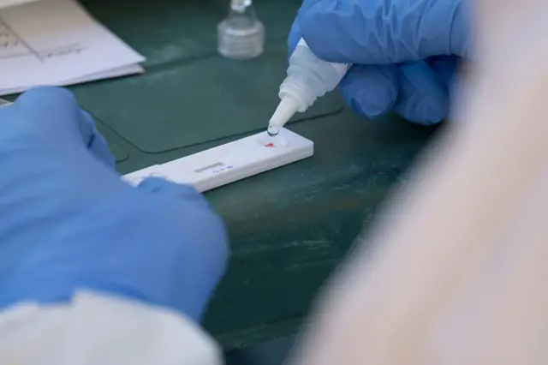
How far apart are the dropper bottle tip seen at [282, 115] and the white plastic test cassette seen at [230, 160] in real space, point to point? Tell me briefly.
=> Roughly 0.025 m in a straight line.
